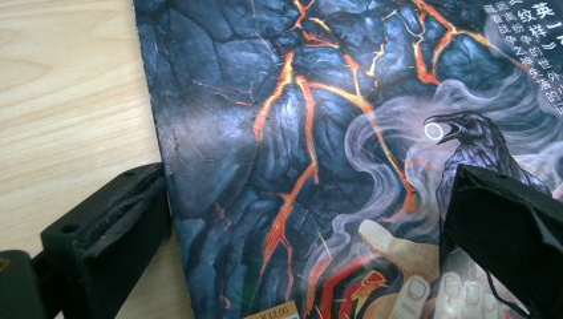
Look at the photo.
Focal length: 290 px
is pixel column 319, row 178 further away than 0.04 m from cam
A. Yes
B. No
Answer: A.
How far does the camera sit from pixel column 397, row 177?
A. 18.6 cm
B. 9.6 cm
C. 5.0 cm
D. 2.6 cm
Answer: B.
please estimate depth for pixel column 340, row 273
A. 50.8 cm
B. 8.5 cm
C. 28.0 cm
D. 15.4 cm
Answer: B.
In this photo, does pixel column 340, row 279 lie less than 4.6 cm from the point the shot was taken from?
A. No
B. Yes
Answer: A.
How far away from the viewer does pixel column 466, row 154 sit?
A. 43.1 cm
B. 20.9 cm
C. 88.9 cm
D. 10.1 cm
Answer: D.
